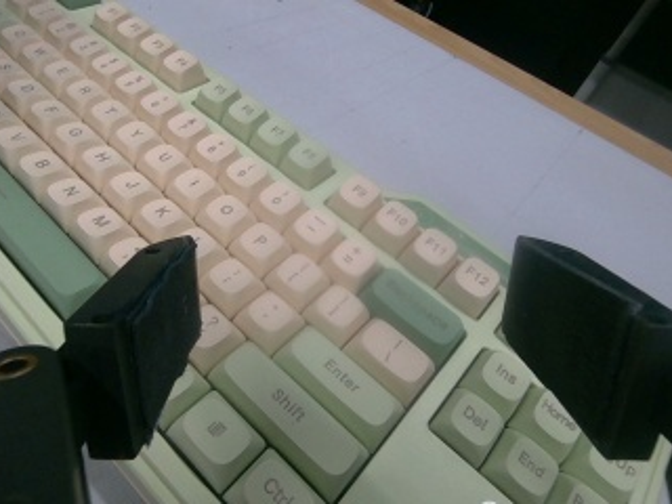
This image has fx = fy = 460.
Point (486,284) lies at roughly seventeen centimetres from the camera.
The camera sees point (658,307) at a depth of seven centimetres.
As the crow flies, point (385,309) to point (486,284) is four centimetres.
